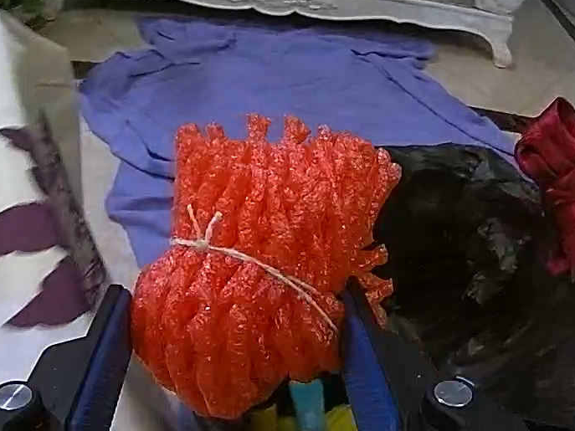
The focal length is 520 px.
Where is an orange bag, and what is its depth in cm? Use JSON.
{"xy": [235, 311], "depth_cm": 9.5}
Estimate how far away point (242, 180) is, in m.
0.107
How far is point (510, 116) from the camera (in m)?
1.346
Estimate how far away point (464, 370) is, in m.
0.345
